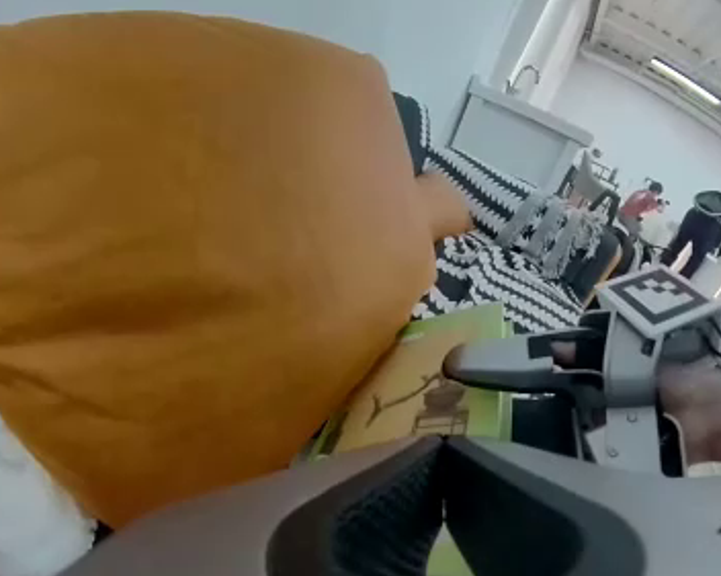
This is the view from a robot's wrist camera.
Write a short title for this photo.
Grippers beside a cushion and book
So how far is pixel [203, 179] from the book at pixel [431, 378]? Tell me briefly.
I get 229 millimeters.
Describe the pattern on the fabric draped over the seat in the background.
It has a black and white pattern with zigzag-edged stripes.
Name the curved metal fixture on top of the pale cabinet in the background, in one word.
Faucet
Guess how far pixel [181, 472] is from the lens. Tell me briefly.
The depth is 181 millimeters.
